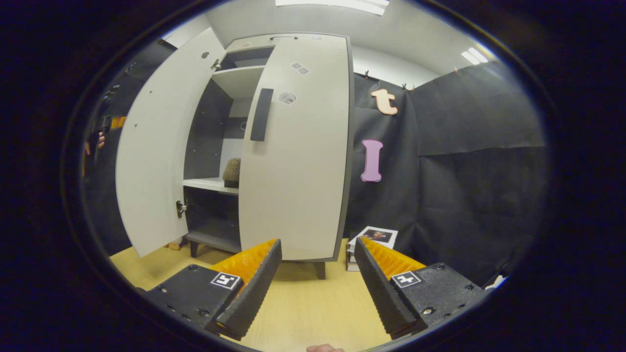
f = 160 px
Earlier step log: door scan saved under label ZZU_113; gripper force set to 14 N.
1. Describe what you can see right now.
A white and grey cabinet with its left door open stands on a light floor beside black fabric with decorative letters on it, with two gripper fingers in the foreground.
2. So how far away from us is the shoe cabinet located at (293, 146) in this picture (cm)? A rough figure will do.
In camera coordinates, the shoe cabinet located at (293, 146) has a depth of 36 centimetres.
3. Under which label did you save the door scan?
The door scan was saved under label ZZU_113.
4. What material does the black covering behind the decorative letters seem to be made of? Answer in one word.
Fabric
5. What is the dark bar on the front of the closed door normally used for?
Pulling the door open
